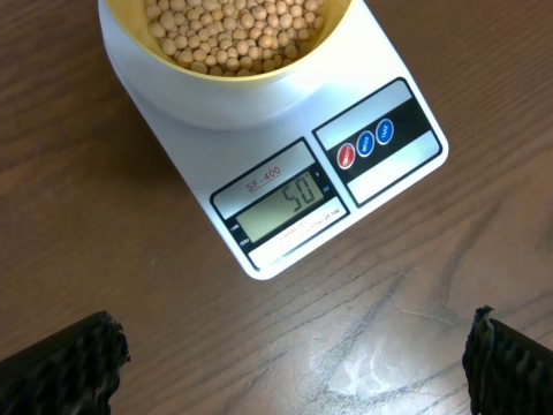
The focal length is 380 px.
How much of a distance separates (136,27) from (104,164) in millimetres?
98

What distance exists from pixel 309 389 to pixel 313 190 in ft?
0.42

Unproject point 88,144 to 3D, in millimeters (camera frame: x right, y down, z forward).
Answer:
(-118, -40, 242)

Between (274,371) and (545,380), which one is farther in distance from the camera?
(274,371)

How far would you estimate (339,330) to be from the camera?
0.24 m

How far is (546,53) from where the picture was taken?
0.25m

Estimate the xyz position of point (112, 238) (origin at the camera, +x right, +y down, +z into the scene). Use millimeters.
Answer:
(-102, 19, 240)

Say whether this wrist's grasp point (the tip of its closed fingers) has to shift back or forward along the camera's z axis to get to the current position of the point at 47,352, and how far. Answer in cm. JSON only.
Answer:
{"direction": "back", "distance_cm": 2.0}

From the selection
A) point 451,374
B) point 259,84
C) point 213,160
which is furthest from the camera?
point 451,374

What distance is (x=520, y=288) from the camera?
9.59 inches

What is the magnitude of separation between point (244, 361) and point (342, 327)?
66 mm

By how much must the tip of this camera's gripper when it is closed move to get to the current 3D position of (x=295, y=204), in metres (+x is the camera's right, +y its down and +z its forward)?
(0.007, -0.036, 0.130)

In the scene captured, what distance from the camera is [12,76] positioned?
0.24 m

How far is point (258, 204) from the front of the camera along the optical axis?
0.731 ft

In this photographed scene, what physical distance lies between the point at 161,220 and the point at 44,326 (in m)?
0.10

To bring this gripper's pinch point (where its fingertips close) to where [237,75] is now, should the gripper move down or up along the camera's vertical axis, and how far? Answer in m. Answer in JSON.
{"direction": "up", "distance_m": 0.100}

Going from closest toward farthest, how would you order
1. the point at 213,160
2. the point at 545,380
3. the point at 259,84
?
1. the point at 545,380
2. the point at 259,84
3. the point at 213,160

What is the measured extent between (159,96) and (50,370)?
0.16m

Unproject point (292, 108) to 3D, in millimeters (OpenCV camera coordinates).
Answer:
(9, -57, 219)

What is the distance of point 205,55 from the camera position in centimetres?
19.1

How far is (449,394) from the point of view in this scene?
0.24m

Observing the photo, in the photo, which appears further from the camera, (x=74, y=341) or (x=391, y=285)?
(x=391, y=285)

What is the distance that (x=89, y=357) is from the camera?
88 millimetres

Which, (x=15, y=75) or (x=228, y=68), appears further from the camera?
(x=15, y=75)

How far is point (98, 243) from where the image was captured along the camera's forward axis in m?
0.24

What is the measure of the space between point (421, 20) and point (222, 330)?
24.5cm

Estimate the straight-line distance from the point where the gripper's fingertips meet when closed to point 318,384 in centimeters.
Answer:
16.6
